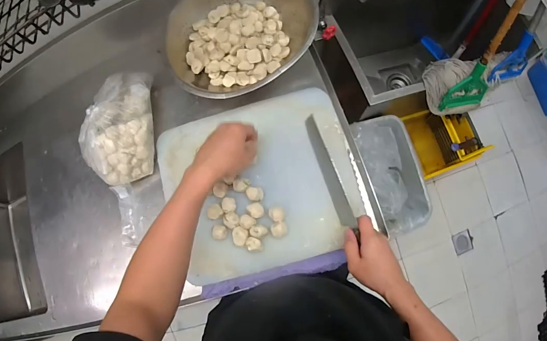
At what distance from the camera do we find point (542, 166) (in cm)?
142.7

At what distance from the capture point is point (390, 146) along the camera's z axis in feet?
3.439

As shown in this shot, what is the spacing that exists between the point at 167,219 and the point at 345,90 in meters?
0.847

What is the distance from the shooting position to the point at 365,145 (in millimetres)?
1050

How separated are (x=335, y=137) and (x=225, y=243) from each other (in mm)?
310

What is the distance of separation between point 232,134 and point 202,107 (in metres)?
0.249

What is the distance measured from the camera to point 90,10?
1.920 ft

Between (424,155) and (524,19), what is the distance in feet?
2.660

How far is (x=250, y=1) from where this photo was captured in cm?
69.0

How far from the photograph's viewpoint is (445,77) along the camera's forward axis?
0.816m

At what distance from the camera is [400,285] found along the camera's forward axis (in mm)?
450

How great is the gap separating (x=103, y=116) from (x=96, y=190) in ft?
0.638

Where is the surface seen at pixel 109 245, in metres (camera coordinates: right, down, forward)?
(-0.385, 0.168, 0.656)

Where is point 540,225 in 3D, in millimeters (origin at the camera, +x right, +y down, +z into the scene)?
(1572, 299, 1359)

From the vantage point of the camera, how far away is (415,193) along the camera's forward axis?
3.342ft

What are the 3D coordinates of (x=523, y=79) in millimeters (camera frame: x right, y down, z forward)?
(1628, -642, 1547)

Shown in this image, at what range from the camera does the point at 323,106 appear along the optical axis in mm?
660
